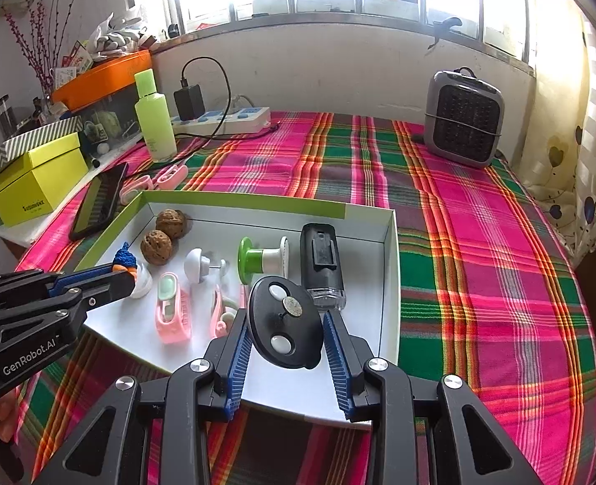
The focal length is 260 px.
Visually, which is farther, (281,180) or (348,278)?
(281,180)

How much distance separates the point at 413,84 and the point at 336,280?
0.51 metres

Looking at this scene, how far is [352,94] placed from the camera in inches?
19.19

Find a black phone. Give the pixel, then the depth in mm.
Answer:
(99,201), 274 mm

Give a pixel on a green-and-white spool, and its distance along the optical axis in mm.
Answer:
[255,260], 166 mm

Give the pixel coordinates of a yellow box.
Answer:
(37,182)

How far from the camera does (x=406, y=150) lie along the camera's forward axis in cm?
33.6

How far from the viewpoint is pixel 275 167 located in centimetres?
29.8

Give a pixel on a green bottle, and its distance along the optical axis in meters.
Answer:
[155,118], 0.306 meters

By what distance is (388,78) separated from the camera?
441mm

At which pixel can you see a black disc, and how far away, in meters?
[285, 327], 0.107 meters

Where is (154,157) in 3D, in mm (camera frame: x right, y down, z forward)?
(-228, -140, 348)

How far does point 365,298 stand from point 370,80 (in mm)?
495

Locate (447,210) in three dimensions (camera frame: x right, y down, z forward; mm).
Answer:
(158, -35, 235)

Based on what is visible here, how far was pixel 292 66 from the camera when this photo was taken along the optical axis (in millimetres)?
468

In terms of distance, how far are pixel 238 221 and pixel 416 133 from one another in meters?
0.35

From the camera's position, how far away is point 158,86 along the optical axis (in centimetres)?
52.3

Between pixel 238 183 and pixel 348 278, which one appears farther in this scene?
pixel 238 183

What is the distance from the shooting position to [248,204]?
0.21 meters

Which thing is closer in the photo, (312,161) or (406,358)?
(406,358)

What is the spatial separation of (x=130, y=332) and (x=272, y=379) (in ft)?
0.37

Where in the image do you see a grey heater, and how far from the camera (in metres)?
(464, 118), 0.265 metres

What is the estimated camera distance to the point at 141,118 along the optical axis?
0.981 ft
